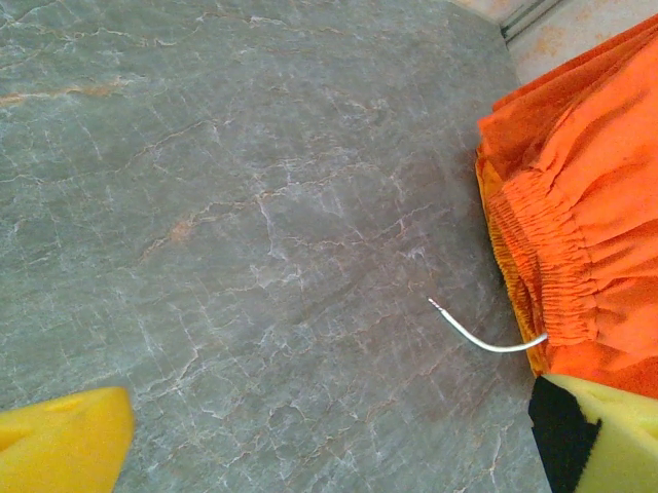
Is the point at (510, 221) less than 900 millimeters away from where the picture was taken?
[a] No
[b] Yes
[b]
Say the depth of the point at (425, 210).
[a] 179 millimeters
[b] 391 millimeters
[b]
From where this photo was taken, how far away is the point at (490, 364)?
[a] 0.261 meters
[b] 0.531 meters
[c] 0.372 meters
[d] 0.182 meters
[c]
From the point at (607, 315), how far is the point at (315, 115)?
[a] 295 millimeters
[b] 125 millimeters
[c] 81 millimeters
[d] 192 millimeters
[a]
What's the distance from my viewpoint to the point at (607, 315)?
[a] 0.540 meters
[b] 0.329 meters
[b]
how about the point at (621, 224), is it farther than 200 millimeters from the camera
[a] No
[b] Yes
[b]
